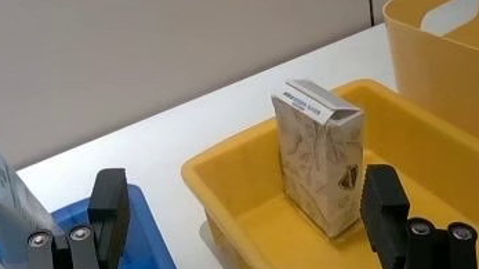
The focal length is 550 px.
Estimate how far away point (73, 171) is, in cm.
57.9
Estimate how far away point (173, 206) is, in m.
0.494
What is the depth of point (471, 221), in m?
0.392
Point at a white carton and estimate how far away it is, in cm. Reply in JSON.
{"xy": [318, 126], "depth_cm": 36.7}
